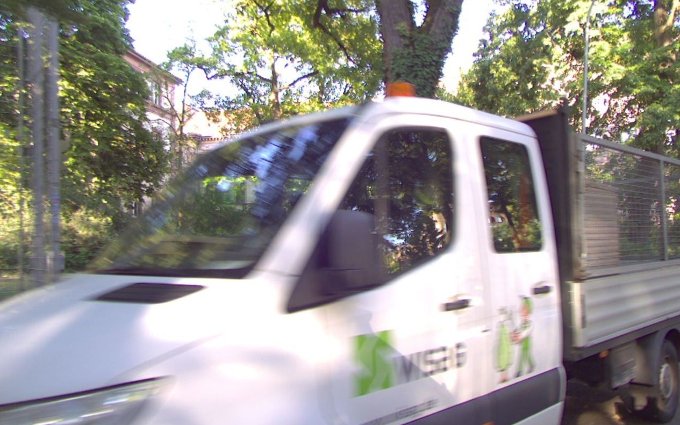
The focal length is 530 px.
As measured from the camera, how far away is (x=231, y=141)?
2.97 meters

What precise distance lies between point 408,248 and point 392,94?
0.73 meters

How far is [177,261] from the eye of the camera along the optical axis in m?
2.17

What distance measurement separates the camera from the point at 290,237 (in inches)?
79.4

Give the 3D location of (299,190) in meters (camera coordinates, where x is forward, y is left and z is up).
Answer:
(2.12, 0.16, 0.08)

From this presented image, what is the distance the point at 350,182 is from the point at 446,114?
857 millimetres

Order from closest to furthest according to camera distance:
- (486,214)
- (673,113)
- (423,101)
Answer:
(423,101)
(486,214)
(673,113)

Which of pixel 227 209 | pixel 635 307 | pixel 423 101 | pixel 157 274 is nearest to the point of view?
pixel 157 274

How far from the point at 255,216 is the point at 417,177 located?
154 cm

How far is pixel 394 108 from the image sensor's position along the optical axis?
8.35 ft

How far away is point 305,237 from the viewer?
2.06 meters

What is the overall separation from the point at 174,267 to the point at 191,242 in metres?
0.23

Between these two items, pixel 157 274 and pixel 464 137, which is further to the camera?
pixel 464 137

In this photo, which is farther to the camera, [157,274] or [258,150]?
[258,150]

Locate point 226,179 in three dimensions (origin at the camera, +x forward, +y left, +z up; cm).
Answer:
(251, 54, 15)

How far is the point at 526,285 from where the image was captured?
3.07 meters

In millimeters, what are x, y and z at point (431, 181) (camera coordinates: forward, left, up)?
(3046, -508, 165)

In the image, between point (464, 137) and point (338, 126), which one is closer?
point (338, 126)

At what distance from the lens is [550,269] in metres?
3.32

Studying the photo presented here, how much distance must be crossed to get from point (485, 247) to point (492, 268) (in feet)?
0.38

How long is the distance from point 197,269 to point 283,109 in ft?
4.39

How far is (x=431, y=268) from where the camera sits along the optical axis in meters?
2.53

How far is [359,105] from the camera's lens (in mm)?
2541
